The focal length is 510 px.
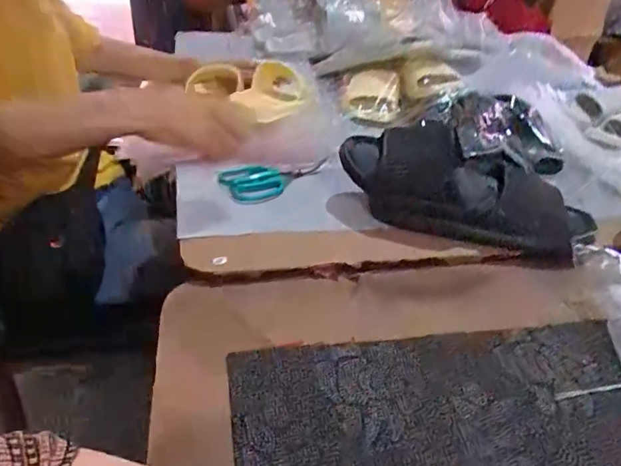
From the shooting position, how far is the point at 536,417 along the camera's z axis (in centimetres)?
41.4

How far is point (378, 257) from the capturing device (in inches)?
21.96

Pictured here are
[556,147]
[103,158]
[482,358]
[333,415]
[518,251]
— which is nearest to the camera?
[333,415]

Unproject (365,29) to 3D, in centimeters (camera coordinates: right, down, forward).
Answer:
(11.1, -40.8, 102.4)

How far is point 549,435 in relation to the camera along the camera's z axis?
40.3cm

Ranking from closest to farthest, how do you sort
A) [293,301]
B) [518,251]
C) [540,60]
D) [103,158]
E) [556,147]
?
[293,301] → [518,251] → [556,147] → [103,158] → [540,60]

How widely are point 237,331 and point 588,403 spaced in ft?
1.116

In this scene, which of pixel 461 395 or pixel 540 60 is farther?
pixel 540 60

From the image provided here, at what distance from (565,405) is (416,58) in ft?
2.145

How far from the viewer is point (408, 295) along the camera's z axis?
1.860 ft

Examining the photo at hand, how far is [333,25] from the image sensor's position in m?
0.950

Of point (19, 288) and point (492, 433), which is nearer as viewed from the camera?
point (492, 433)

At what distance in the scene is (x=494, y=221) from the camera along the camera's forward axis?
60.8 cm

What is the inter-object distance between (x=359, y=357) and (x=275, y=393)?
8.4 cm

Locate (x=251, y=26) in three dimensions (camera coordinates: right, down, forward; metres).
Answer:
(-0.131, -0.456, 1.127)

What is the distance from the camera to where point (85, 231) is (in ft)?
2.685

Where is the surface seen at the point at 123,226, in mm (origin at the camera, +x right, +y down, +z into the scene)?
(-344, -13, 939)

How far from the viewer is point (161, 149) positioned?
702mm

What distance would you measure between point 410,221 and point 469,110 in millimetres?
296

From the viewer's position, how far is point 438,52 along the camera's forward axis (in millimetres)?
904

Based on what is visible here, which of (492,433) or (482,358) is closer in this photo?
(492,433)

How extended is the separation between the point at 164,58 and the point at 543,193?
682mm

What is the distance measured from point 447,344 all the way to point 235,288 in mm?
221
